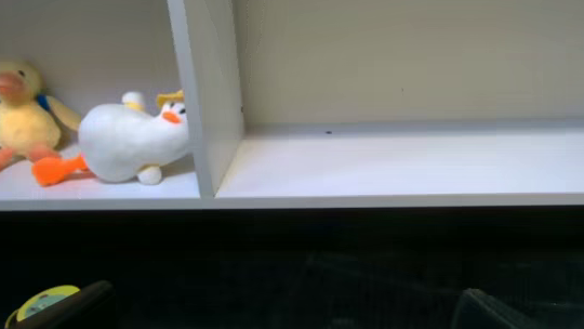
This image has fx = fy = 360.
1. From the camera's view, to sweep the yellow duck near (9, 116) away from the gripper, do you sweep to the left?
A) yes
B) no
A)
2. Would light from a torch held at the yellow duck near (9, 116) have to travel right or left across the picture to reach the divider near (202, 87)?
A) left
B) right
B)
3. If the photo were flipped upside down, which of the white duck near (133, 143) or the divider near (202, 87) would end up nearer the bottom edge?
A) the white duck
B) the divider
B)
